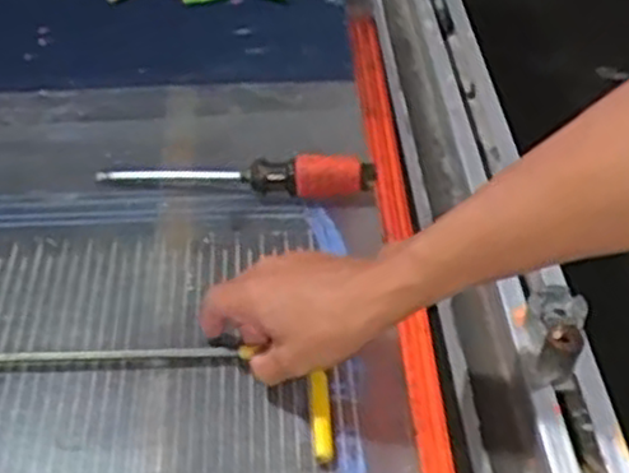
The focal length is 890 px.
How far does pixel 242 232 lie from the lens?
2.305 ft

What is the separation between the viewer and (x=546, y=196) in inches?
18.52

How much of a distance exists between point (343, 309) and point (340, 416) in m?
0.09

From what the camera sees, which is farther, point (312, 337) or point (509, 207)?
point (312, 337)

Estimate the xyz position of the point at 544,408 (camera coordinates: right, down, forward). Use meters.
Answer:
(0.143, 0.107, 0.553)

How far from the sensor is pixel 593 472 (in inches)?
21.32

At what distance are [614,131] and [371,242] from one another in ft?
1.00

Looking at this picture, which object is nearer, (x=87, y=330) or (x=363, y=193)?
(x=87, y=330)

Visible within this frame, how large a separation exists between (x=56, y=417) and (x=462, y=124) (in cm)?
42.4

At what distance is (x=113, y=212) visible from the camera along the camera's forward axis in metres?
0.71

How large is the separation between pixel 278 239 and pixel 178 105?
19.8cm

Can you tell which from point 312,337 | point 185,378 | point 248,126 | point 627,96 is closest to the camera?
point 627,96

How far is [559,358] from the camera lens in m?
0.56

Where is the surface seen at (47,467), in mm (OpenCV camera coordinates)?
(-165, 142, 548)

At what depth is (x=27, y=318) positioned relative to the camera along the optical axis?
24.62 inches

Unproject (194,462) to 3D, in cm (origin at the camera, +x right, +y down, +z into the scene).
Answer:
(-7.4, 13.9, 54.9)

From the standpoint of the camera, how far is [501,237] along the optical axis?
49.4 centimetres

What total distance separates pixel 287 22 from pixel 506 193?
1.587ft

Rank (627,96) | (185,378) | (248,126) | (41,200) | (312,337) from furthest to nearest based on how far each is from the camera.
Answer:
(248,126) → (41,200) → (185,378) → (312,337) → (627,96)

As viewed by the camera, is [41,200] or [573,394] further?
[41,200]

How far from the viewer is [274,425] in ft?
1.88

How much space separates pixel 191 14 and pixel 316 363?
51.4cm

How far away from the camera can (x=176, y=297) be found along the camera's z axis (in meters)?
0.65
